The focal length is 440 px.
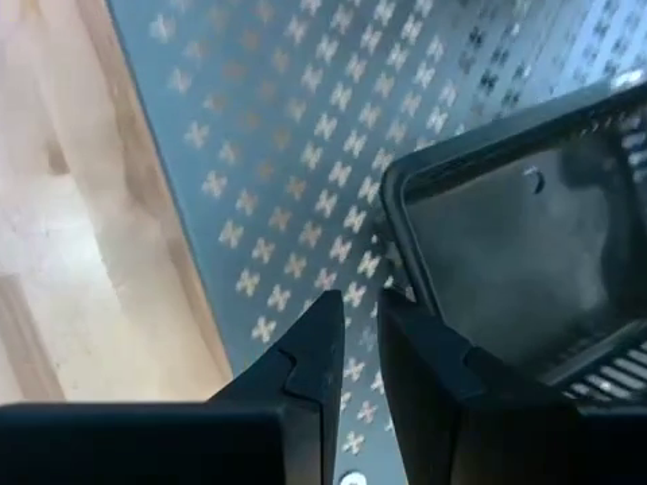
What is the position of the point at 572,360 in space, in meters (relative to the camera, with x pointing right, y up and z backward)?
(0.123, -0.058, -0.216)

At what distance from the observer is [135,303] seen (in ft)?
0.85

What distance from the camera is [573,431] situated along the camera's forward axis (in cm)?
3.8

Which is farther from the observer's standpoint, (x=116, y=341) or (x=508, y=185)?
(x=116, y=341)

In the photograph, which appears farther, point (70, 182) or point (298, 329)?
point (70, 182)

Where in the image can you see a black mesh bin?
(546, 256)

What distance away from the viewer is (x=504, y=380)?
6.5 centimetres

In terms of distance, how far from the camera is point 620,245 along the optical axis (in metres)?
0.22

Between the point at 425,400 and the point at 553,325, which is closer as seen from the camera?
the point at 425,400

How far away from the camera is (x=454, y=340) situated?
7.9 cm

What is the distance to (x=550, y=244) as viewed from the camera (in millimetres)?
213

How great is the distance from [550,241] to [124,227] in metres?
0.23

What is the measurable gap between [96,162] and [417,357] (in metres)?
0.24

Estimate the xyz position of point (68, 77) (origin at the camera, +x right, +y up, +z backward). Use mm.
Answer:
(-143, 92, -245)

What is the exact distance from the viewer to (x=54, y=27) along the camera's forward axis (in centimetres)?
24.2

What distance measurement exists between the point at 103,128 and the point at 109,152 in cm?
1.4

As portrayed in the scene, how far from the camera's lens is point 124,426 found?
0.03 meters

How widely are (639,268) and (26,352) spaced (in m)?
0.33
